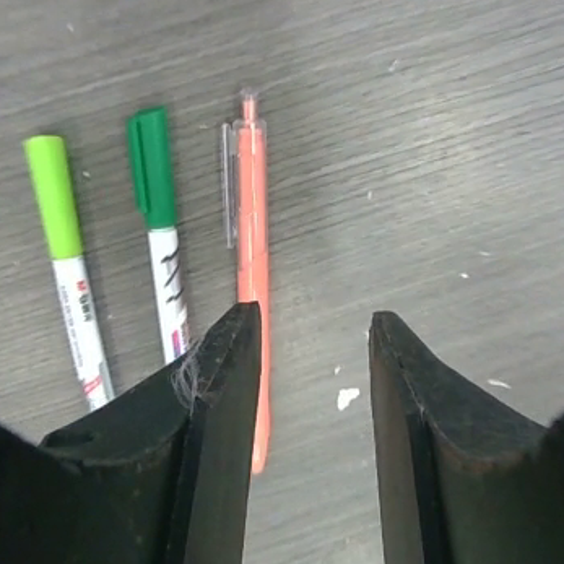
**Would a straight approach by the gripper come within 2 cm of the orange-red pen at pixel column 242, row 137? Return JSON.**
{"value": false}

**Someone wants to drag the small green pen cap at pixel column 148, row 125 to the lime-green cap at pixel column 44, row 150. Do they drag it right or left in the picture? Return JSON.**
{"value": "left"}

